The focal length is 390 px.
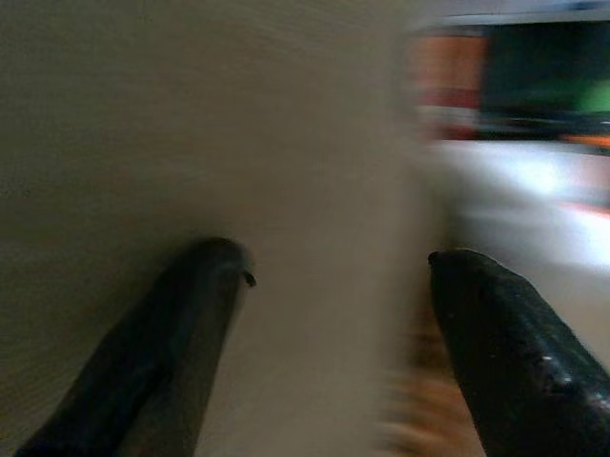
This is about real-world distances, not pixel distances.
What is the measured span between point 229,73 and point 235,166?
23 mm

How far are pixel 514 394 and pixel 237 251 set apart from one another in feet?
0.208

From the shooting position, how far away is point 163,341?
6.2cm

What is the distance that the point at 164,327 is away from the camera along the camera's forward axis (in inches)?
2.50

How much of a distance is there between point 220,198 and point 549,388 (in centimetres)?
7.8

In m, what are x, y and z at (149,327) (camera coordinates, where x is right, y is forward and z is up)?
(-0.026, 0.063, -0.017)

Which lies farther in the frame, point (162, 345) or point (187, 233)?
point (187, 233)

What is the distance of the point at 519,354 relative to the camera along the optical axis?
0.061m

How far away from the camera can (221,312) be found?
0.272 ft

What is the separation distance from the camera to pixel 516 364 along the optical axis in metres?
0.062

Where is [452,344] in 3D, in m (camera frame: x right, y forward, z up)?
(0.032, 0.084, -0.026)

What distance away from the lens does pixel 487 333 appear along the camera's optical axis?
70 millimetres

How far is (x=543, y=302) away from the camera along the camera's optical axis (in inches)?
2.70

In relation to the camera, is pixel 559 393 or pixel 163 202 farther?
pixel 163 202

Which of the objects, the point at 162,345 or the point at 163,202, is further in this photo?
the point at 163,202

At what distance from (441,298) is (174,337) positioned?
2.39 inches

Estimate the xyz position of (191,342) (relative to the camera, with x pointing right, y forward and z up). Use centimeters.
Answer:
(-2.0, 6.6, -2.0)

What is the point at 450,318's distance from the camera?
86 mm

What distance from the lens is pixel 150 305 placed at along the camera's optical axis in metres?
0.067

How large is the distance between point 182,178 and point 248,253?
0.029 m
